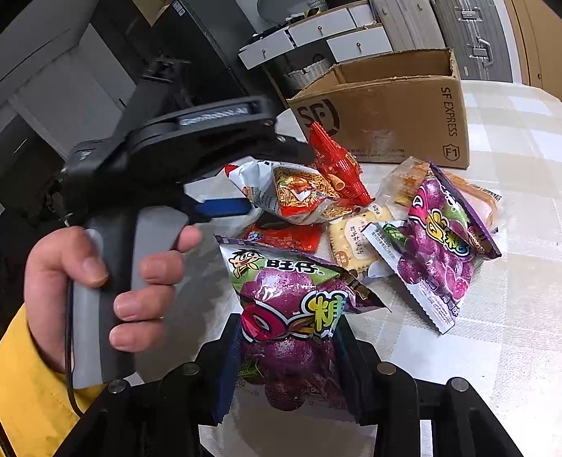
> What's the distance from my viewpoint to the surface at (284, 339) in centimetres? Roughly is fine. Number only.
10
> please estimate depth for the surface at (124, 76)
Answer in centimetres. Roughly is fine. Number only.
232
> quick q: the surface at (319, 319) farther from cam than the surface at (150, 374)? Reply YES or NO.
NO.
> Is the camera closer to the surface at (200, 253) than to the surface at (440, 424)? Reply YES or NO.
NO.
